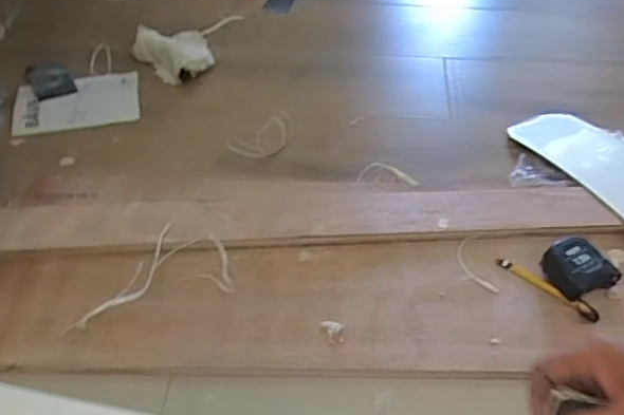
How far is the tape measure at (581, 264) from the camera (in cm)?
82.5
